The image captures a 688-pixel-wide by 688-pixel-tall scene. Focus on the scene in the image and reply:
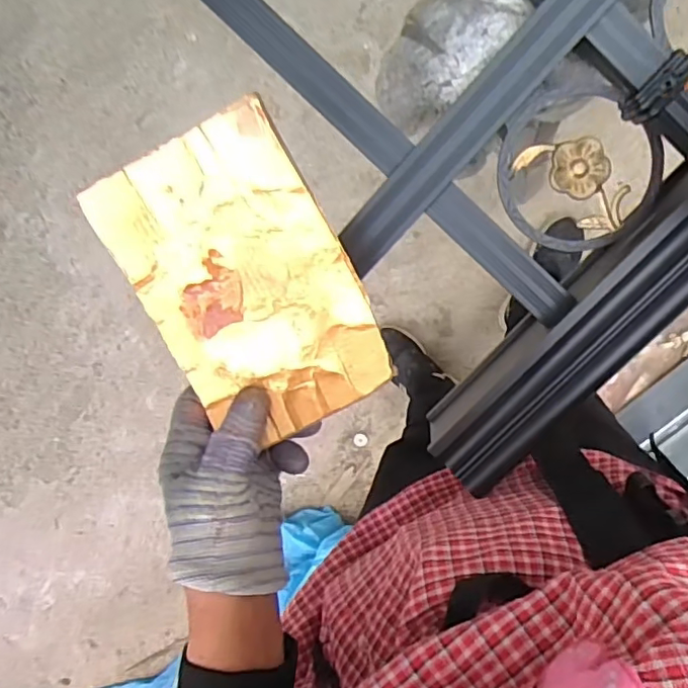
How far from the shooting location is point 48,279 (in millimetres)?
1083

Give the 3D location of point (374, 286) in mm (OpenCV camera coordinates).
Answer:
(57, -103, 1067)

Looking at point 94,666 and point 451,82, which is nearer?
point 451,82

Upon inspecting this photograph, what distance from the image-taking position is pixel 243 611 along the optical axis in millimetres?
296

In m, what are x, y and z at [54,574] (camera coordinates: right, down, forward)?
(-0.567, 0.452, 1.182)

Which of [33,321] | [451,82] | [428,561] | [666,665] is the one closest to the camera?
[666,665]

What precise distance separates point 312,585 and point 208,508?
0.512 ft

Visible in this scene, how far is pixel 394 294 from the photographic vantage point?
1067 millimetres

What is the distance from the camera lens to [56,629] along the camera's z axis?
121.3 centimetres

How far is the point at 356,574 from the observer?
1.211 ft

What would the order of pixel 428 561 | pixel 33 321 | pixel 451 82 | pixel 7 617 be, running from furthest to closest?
pixel 7 617, pixel 33 321, pixel 451 82, pixel 428 561

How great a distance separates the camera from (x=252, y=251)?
1.061 feet

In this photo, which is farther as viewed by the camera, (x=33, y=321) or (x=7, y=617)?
(x=7, y=617)

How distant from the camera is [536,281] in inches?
14.49

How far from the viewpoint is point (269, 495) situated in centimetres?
33.6

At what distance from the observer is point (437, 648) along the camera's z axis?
0.241 metres

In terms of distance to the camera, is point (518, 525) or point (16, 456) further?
point (16, 456)

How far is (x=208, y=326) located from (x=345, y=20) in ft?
2.783

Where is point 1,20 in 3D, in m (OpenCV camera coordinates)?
(-0.571, -0.541, 1.018)

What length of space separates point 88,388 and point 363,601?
0.937 metres

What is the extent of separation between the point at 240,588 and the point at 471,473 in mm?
158

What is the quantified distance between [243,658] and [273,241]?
0.702 ft

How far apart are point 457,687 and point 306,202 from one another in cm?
24.0
